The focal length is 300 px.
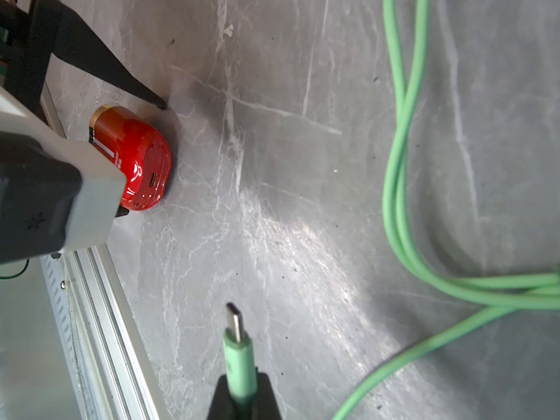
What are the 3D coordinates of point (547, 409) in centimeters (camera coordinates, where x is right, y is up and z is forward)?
(8.1, -5.7, 10.0)

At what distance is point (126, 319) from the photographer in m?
0.23

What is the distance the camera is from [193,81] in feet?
0.61

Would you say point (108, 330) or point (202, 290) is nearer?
point (202, 290)

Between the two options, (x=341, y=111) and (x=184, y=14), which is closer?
(x=341, y=111)

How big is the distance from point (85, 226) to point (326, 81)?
11.4 cm

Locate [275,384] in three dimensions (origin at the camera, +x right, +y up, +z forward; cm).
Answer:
(-0.3, -8.4, 15.4)

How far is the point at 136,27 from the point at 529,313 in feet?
0.90

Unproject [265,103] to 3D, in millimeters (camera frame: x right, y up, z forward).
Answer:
(-8, 51, 157)

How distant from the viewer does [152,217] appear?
214mm

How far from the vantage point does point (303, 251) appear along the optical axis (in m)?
0.14

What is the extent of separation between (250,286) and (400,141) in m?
0.10

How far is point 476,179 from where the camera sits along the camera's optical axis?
11.0cm

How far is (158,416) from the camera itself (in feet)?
0.69

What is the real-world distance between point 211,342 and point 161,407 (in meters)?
0.08

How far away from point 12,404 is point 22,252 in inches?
22.51

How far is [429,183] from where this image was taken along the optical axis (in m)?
0.12

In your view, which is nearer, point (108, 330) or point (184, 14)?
point (184, 14)

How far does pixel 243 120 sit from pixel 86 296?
243mm

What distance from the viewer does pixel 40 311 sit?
350mm

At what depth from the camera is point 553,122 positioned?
0.10 meters

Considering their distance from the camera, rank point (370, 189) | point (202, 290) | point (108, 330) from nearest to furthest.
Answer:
1. point (370, 189)
2. point (202, 290)
3. point (108, 330)

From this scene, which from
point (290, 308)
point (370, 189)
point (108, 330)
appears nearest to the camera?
point (370, 189)
